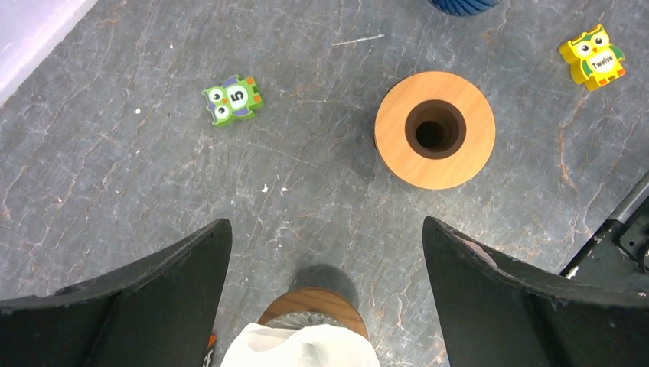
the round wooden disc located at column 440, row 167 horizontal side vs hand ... right
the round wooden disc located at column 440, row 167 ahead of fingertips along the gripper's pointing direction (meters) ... 0.140
